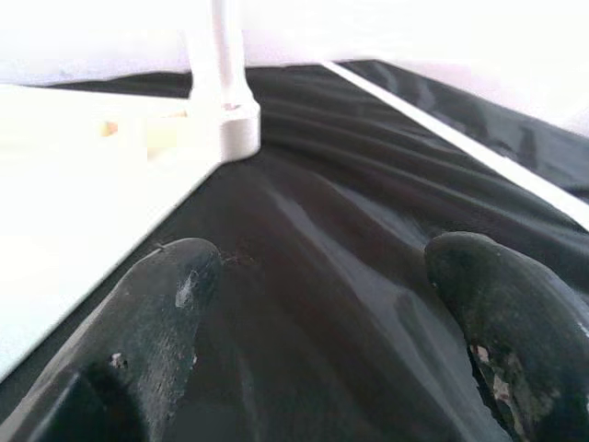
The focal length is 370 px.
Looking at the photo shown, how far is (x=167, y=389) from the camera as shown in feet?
0.221

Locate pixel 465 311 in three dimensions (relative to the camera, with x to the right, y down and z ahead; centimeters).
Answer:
(3.7, 2.1, 8.1)

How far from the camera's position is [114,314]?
0.063 m

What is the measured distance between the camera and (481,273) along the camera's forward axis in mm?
77

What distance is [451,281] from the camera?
0.088m

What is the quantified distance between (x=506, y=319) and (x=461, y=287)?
0.017 m

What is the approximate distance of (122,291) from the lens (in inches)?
2.69

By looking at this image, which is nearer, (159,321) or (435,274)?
(159,321)

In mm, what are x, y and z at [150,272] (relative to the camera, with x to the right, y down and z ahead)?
(-29, 11, 73)

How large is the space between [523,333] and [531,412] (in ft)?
0.040

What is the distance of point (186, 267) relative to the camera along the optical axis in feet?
0.259

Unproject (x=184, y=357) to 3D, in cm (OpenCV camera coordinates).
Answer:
(-2.2, 2.8, 7.4)

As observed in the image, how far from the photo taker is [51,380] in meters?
0.054

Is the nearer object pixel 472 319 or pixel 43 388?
pixel 43 388

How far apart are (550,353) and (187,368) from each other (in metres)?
0.066

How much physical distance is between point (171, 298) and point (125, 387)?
0.017 metres

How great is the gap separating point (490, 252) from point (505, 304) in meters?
0.014

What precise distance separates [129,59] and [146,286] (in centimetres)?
50.6

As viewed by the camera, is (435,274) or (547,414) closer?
(547,414)

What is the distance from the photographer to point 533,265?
71 millimetres

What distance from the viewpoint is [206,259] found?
88 mm
